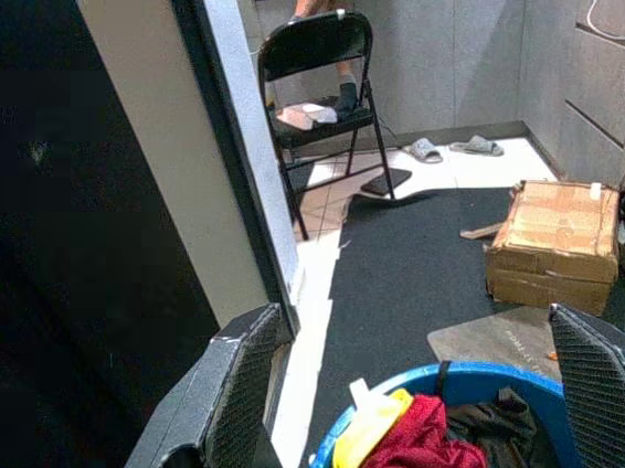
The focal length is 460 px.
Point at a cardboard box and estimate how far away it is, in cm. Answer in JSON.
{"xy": [553, 253], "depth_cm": 111.2}
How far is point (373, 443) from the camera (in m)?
0.404
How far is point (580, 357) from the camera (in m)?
0.095
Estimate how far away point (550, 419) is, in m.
0.455
